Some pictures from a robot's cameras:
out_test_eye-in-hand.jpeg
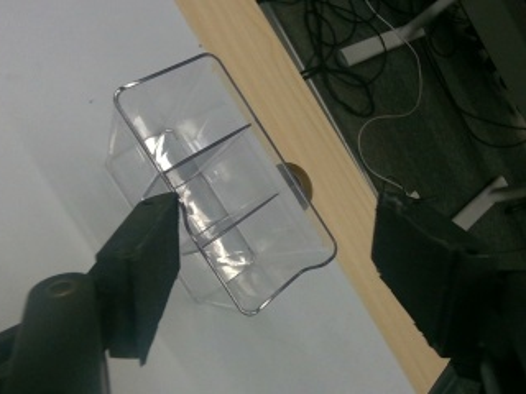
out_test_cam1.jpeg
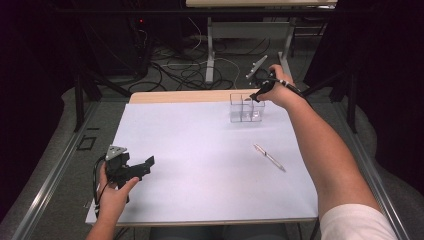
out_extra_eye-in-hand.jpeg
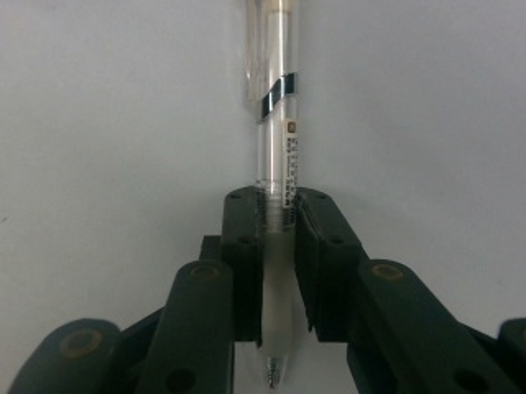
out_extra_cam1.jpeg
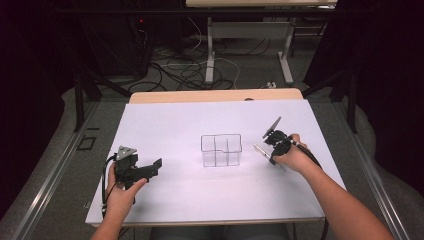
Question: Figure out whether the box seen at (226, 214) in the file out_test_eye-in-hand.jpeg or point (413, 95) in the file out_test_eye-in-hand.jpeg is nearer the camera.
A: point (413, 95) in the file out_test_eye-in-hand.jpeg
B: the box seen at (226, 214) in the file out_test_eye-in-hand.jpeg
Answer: B

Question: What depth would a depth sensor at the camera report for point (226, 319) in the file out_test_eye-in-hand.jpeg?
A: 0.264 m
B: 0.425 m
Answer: A

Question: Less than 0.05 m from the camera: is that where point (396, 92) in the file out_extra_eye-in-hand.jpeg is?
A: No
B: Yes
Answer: A

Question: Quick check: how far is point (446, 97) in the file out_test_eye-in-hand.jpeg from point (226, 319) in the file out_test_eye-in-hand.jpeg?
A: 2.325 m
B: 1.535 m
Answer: B

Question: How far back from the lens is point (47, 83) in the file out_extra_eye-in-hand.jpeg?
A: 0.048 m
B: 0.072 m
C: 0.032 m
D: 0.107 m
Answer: D

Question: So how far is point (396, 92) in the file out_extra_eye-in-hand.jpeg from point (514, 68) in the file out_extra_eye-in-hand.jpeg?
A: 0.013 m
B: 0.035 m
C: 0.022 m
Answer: B

